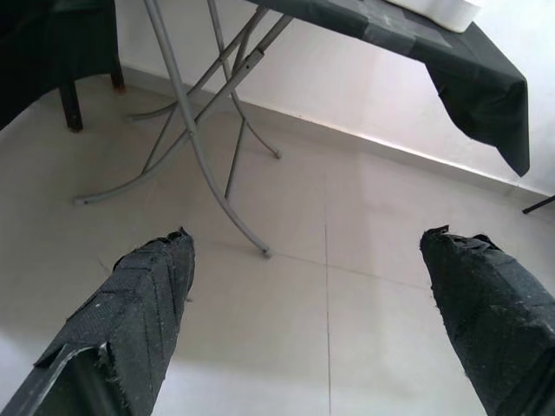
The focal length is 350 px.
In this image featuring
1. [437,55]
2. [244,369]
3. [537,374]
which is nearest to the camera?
[537,374]

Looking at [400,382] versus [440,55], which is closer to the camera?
[440,55]

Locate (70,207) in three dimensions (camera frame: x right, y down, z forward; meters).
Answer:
(-0.563, 0.010, 0.947)

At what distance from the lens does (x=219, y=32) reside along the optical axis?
99.8 cm

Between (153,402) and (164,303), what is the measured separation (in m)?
0.021

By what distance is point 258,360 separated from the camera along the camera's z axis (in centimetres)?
84.3

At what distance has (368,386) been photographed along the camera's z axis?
0.871 m

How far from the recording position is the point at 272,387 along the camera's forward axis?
0.813 metres

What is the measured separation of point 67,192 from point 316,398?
2.814ft

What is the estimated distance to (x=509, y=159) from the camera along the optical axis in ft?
1.613

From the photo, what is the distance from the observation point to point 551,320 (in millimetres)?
61

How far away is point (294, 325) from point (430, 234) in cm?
87.6

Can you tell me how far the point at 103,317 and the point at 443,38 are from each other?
19.14 inches

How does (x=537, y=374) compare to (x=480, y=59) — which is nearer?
(x=537, y=374)

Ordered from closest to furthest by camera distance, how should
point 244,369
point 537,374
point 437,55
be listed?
1. point 537,374
2. point 437,55
3. point 244,369

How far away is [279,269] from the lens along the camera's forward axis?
3.340ft

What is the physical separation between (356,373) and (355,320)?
0.474 feet

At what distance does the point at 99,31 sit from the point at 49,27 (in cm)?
14.2

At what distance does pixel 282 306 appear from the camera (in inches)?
37.21

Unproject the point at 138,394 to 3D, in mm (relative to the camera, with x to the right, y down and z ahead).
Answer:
(-28, 38, 69)

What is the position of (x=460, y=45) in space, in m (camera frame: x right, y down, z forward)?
(0.227, -0.196, 0.429)

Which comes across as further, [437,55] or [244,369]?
[244,369]

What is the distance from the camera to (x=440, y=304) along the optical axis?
93 mm
